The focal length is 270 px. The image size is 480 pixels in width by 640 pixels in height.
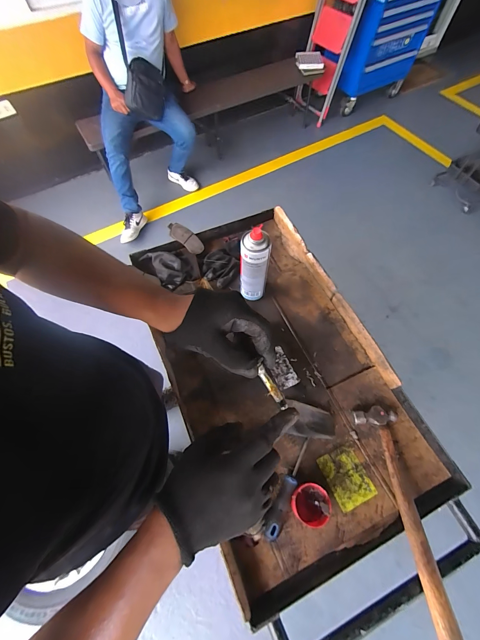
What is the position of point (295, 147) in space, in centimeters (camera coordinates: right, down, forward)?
(46.6, -145.6, 226.5)

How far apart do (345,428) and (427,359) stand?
3.725 ft

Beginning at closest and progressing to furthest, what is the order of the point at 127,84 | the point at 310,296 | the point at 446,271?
1. the point at 310,296
2. the point at 127,84
3. the point at 446,271

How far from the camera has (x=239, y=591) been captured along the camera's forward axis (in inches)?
17.43

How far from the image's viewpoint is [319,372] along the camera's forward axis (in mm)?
644

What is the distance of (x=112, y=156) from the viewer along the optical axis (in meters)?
1.59

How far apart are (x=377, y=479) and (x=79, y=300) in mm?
632

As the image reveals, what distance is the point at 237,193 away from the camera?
209.7 cm

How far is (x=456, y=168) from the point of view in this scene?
1813mm

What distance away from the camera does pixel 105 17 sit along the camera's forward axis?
4.545 feet

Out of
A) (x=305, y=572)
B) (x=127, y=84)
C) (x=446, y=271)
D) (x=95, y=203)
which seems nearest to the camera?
(x=305, y=572)

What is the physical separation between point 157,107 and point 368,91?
1.71 metres

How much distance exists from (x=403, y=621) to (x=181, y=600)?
83.0cm

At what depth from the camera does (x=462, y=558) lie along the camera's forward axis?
1.619 feet

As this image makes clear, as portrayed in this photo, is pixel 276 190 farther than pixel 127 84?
Yes

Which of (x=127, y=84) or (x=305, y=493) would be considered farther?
(x=127, y=84)

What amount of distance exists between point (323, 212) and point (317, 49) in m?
1.07

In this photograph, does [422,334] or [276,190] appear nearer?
[422,334]

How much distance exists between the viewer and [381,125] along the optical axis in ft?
6.80

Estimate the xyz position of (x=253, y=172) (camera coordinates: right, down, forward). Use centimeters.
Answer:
(10.5, -110.5, 202.1)

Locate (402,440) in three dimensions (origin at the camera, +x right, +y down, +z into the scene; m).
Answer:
(0.342, 0.254, 0.580)

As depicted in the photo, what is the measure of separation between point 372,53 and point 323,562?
9.287 feet

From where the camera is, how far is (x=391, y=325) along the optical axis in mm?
1564
